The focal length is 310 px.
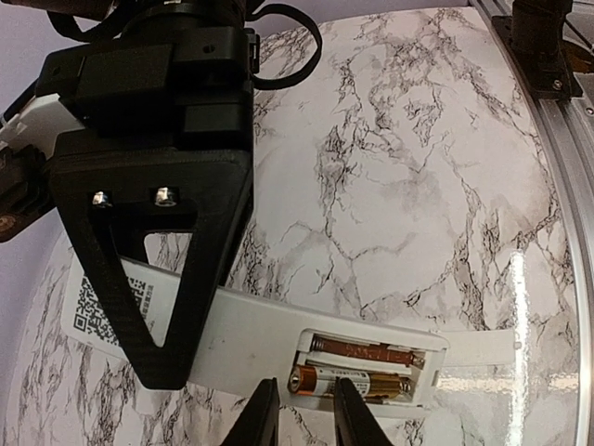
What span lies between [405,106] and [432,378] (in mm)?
284

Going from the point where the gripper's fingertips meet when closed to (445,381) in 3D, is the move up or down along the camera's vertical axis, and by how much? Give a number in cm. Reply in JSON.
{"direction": "down", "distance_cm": 4.7}

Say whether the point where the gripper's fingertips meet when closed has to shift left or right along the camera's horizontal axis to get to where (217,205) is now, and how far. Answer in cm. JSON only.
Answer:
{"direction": "left", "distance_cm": 2.5}

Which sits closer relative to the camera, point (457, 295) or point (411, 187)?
point (457, 295)

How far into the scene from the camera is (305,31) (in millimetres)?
481

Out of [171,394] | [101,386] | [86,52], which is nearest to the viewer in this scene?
[86,52]

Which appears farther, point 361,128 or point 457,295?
point 361,128

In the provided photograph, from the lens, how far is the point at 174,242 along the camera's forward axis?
0.33 meters

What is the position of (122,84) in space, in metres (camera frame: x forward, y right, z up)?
(0.063, -0.045, 0.036)

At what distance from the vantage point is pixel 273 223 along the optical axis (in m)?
0.29

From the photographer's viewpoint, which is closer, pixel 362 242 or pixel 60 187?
pixel 60 187

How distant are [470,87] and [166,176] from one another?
0.34 m

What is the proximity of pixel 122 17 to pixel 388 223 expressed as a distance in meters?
0.23

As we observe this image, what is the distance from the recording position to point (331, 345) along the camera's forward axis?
104mm

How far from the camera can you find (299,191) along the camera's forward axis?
29.8 centimetres

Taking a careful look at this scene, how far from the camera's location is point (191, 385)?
0.24 meters

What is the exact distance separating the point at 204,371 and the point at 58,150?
8.7cm

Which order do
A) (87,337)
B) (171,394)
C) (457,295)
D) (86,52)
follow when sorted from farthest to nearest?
(171,394), (457,295), (87,337), (86,52)

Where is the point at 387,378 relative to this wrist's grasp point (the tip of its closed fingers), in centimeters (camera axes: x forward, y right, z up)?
(1.1, 3.0, -0.2)

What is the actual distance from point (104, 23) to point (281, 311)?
0.15 m

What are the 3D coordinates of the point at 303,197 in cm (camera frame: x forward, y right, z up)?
(29.3, 0.0, 3.0)

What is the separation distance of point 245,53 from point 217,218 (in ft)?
0.15

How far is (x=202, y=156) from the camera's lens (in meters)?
0.08

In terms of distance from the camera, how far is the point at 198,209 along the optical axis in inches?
3.31

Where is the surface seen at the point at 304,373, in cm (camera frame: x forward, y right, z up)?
(9.6, 0.1, -4.7)

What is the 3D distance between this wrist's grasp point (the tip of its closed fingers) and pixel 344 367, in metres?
0.02

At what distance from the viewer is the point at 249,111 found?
0.266 feet
